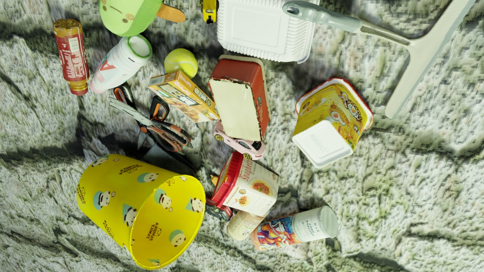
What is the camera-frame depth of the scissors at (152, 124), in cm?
82.6
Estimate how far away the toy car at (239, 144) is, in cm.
74.0
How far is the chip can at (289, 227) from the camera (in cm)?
83.3
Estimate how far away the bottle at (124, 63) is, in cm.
75.5
